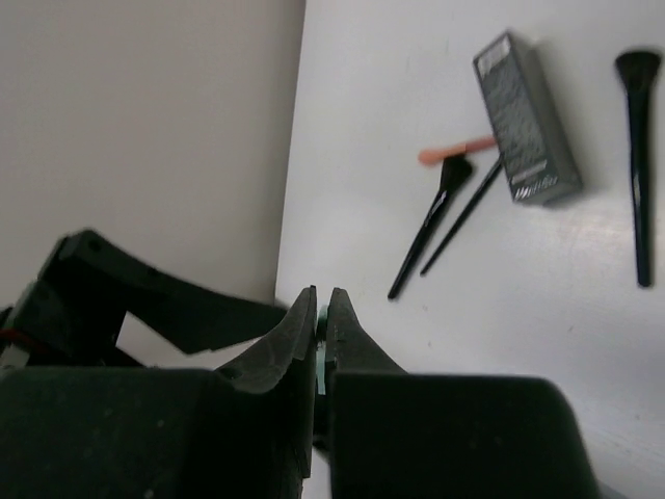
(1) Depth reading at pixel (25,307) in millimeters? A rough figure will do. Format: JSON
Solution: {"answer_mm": 170}
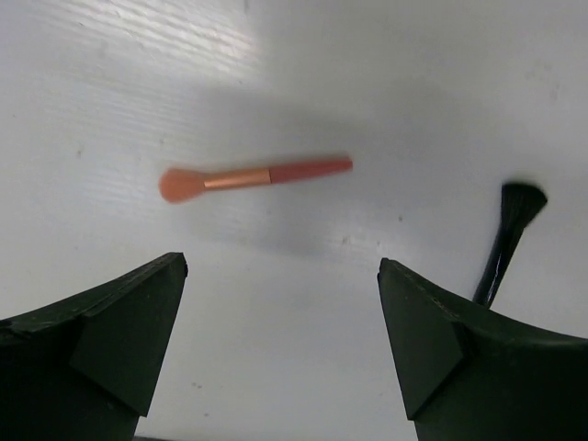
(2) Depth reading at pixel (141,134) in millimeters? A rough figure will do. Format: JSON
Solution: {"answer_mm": 212}
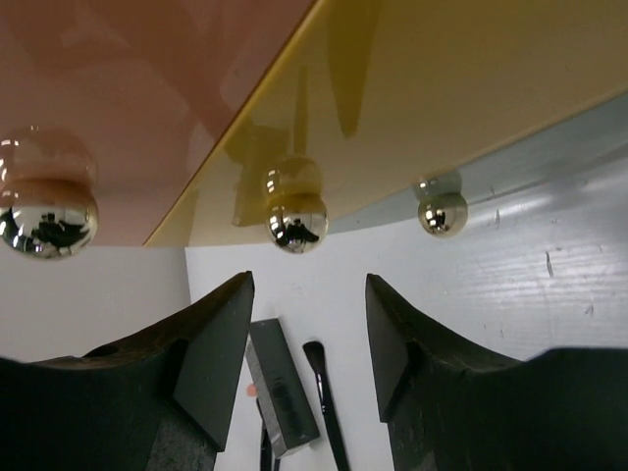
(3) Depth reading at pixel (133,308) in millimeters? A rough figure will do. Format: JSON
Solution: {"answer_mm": 891}
